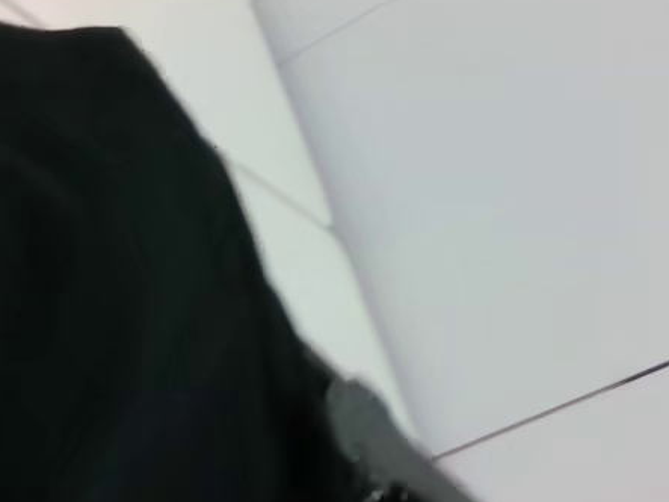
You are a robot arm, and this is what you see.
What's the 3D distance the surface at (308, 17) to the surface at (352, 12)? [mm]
41 mm
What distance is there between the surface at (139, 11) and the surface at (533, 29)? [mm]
367 mm
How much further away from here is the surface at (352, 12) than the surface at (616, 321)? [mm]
114 mm
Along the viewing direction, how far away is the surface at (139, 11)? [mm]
545 mm
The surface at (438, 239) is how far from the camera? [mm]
775 mm
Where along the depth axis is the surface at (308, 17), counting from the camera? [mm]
845 mm
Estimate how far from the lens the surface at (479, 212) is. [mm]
768 mm
